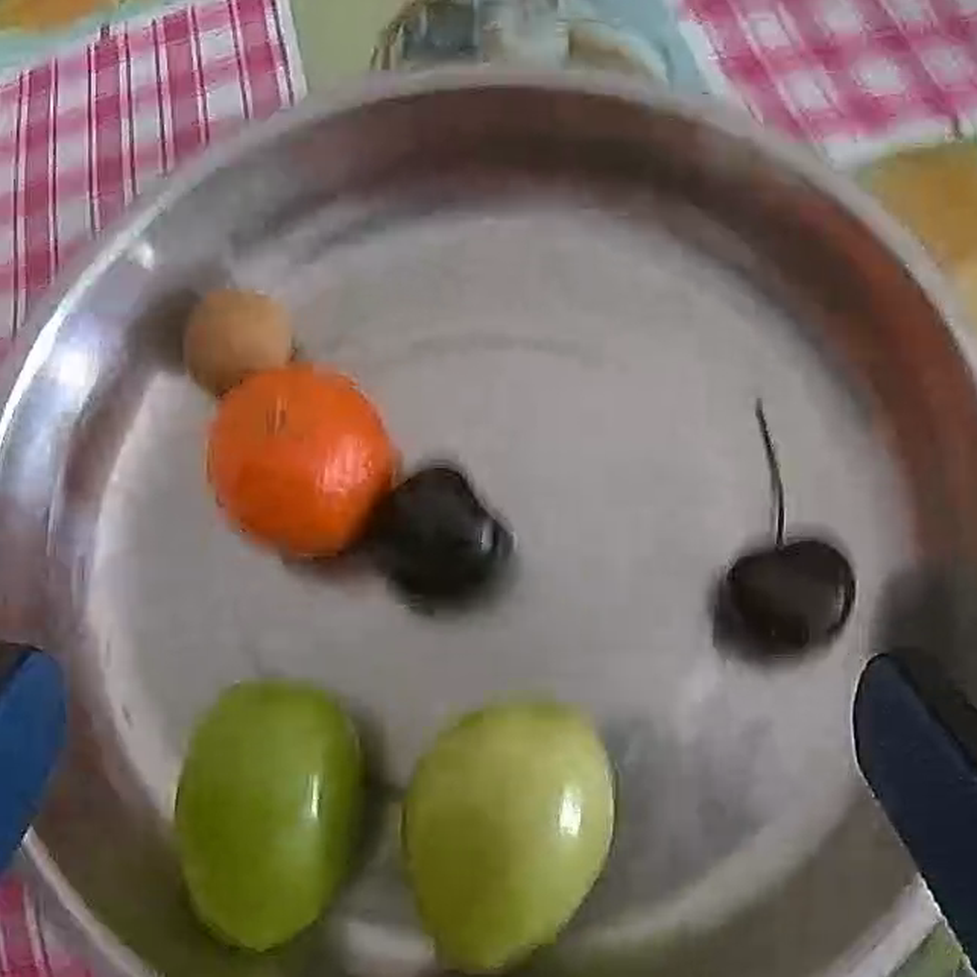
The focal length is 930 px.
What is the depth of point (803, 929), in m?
0.149
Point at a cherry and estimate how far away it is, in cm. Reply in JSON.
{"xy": [787, 591], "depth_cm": 17.7}
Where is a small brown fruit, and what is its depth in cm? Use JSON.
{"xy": [236, 338], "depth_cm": 21.9}
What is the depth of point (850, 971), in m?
0.131
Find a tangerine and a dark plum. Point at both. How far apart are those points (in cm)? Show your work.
Tangerine: at (301, 477), depth ~ 18.7 cm
Dark plum: at (448, 535), depth ~ 18.7 cm
Offset across the image ~ 3.2 cm
Depth offset = 18.7 - 18.7 = 0.0 cm
Distance = sqrt(offset across the image**2 + depth offset**2) = sqrt(3.2**2 + 0.0**2) = 3.2 cm
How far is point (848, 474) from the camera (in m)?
0.201
